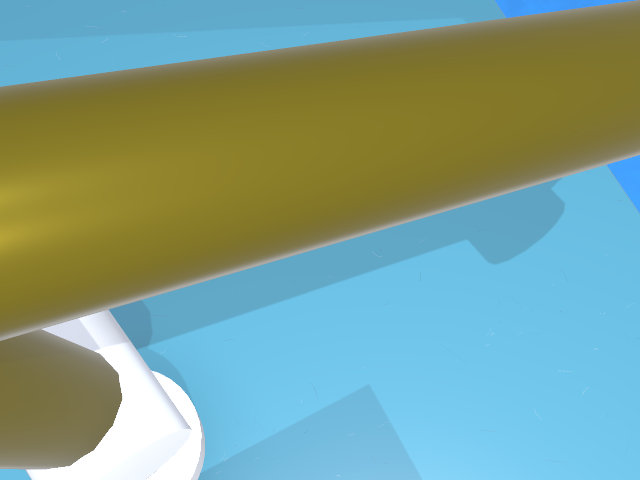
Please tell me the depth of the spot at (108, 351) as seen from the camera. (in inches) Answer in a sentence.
Along the camera's viewing axis, the spot at (108, 351) is 12.4 inches out.
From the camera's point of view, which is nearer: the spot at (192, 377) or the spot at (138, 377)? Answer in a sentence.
Of the spot at (192, 377) and the spot at (138, 377), the shallower in depth is the spot at (138, 377).
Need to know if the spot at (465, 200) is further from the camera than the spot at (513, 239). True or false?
false
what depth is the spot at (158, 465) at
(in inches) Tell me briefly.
The depth of the spot at (158, 465) is 13.4 inches.
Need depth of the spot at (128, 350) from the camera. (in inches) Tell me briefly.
The spot at (128, 350) is at a depth of 12.8 inches.
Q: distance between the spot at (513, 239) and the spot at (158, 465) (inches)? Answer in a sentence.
distance from the spot at (513, 239) to the spot at (158, 465) is roughly 11.1 inches
